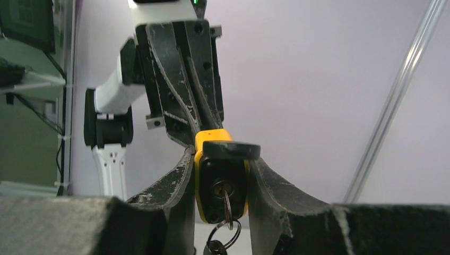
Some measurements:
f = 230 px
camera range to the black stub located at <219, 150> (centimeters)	10.8
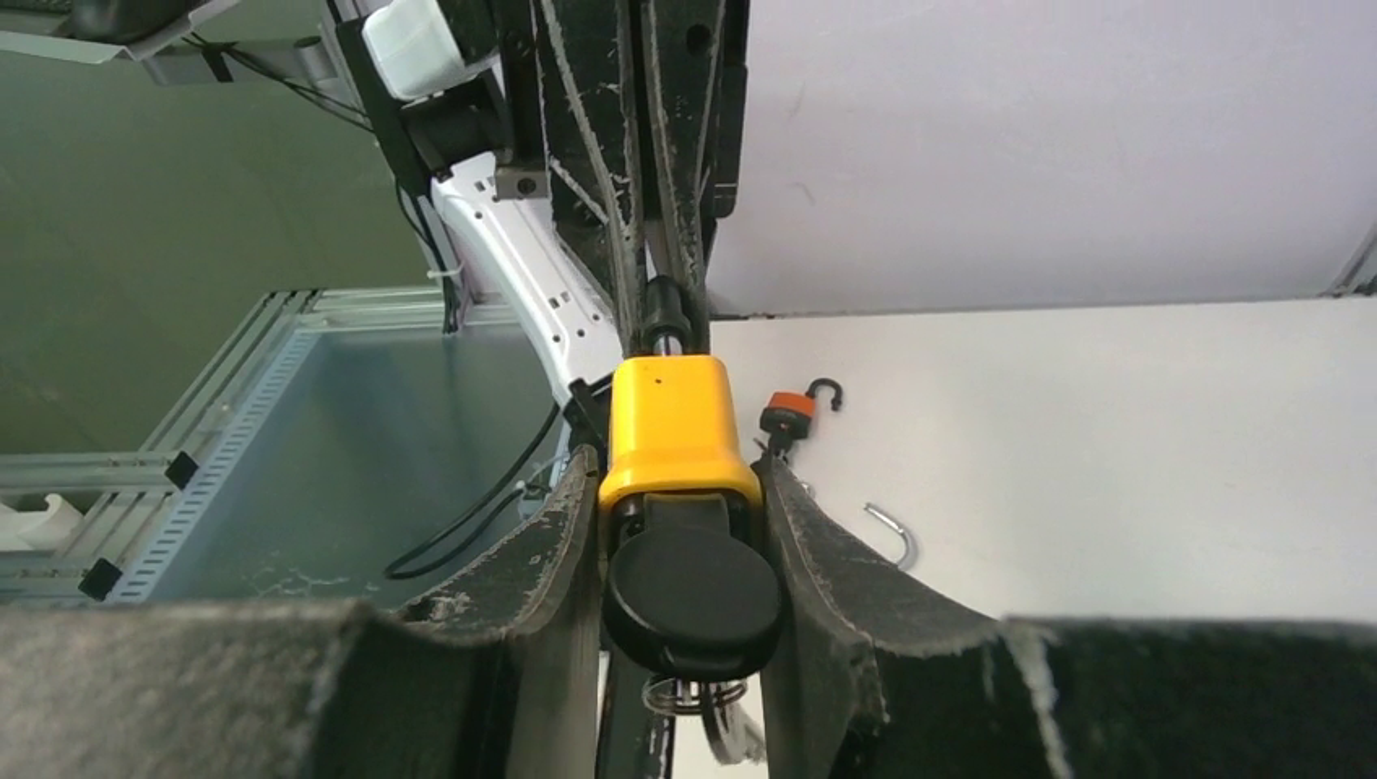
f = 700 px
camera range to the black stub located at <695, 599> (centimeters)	8.8
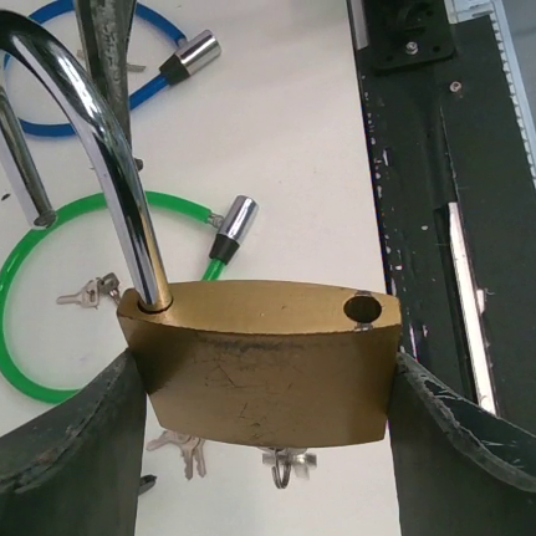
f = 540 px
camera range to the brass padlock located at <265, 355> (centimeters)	12.4
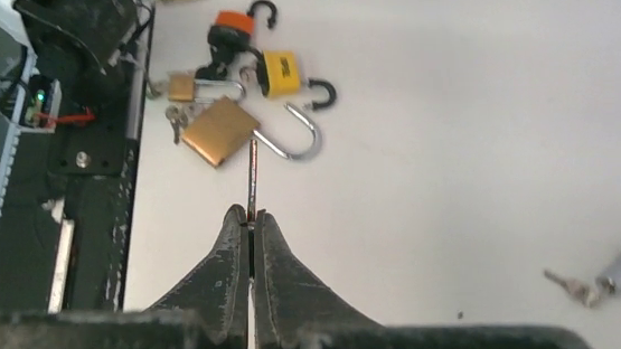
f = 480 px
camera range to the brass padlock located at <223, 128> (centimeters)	48.3
